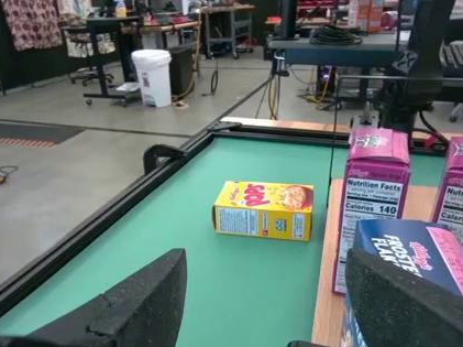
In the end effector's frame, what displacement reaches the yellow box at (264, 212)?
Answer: 2.4 centimetres to the right, then 10.4 centimetres down, then 30.5 centimetres forward
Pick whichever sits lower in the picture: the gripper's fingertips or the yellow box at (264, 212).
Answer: the gripper's fingertips
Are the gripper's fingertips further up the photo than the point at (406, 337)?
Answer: yes
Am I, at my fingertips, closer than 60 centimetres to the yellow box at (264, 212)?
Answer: yes
